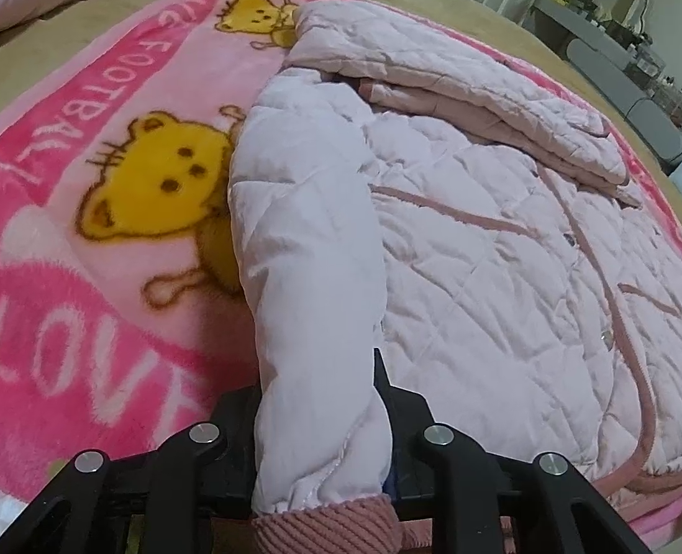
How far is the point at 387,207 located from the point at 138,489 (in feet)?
0.65

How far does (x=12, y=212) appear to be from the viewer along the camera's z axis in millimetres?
159

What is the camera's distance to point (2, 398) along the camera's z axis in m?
0.12

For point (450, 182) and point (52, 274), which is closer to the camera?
point (52, 274)

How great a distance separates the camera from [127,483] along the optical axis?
2.46 inches

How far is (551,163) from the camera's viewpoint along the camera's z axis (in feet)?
1.26

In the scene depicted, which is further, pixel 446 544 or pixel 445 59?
pixel 445 59

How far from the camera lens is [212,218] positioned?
22.8 centimetres

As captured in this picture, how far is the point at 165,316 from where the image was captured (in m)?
0.18

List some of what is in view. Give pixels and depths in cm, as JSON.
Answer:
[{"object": "pink plush blanket", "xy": [28, 273], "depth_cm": 14.5}]

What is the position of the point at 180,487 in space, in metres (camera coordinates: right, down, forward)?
(-0.030, 0.040, 0.060)

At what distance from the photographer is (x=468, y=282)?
0.667ft

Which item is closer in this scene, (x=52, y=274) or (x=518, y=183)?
(x=52, y=274)

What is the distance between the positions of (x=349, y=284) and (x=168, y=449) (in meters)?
0.07

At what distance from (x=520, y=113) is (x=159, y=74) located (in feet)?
1.25

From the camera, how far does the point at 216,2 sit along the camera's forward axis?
1.449ft

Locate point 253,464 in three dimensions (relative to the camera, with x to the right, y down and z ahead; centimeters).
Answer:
(-1.8, 4.1, 7.4)

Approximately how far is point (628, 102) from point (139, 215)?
2.31m
